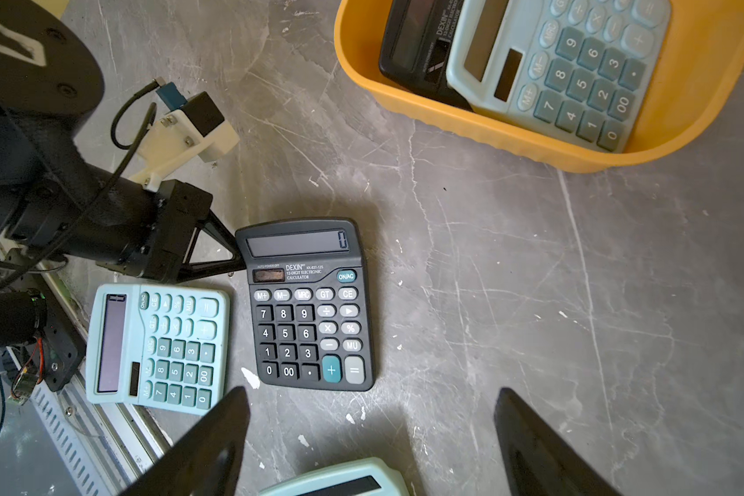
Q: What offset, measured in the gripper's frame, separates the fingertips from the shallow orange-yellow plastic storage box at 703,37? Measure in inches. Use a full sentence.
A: Getting the fingertips onto the shallow orange-yellow plastic storage box at 703,37 requires moving 8.3 inches to the right, 4.3 inches up and 6.2 inches forward.
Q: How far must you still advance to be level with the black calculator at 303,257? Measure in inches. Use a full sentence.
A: Moving straight along its axis, the tool tip reaches the level of the black calculator at 303,257 after 6.5 inches.
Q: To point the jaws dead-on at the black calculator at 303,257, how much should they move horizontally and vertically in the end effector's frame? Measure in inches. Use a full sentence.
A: Aligning the claw with the black calculator at 303,257 in the end effector's frame takes 2.3 inches to the left and 1.9 inches down.
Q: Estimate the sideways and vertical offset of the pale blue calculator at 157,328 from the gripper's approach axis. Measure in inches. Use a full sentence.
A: To center the pale blue calculator at 157,328 on the tool axis, the gripper moves 8.9 inches to the left and 5.5 inches down.
